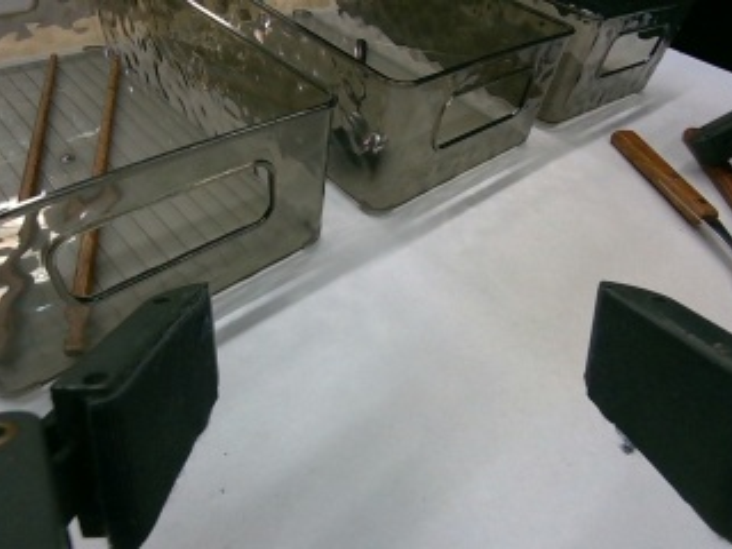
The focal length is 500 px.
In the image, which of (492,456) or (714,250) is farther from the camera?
(714,250)

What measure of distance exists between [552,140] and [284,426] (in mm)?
280

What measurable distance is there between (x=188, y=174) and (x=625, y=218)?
25.3cm

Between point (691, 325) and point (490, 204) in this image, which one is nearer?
point (691, 325)

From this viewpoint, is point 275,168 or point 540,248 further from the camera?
point 540,248

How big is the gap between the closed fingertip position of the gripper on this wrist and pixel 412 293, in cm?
12.2

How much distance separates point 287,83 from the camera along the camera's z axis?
0.717 ft

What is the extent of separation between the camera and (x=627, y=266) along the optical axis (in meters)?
0.27

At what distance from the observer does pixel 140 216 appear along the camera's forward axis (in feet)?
0.80

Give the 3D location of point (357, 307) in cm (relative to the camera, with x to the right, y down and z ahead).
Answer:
(-0.4, 1.5, 22.5)

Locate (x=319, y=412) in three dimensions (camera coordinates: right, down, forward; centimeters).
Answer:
(-1.8, 5.2, 18.6)

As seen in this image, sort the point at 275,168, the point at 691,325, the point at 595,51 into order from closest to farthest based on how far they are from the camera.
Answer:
the point at 691,325
the point at 275,168
the point at 595,51

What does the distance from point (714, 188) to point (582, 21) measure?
0.14 m

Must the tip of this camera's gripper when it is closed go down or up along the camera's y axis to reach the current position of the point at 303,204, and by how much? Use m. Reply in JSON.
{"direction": "up", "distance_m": 0.039}

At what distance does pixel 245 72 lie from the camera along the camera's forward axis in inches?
9.32

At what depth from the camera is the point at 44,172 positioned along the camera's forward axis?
10.16 inches

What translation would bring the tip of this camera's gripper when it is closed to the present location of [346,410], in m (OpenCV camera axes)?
(-0.016, 0.044, 0.075)

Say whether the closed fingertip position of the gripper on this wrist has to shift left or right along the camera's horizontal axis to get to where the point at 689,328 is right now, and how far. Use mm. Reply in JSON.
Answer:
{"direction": "right", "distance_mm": 41}

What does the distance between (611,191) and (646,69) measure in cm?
15.5

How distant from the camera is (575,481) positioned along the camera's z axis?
18.0cm

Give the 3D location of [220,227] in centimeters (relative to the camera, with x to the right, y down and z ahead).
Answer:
(-7.2, -2.3, 24.5)

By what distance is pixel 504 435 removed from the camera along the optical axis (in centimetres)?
19.0

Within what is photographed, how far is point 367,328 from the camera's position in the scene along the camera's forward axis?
21.7 cm

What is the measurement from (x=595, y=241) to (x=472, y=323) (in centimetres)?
10.5

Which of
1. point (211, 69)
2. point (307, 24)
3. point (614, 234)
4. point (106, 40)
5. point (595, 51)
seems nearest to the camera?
point (211, 69)

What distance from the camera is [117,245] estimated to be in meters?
0.23

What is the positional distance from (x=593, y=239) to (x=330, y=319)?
0.16m
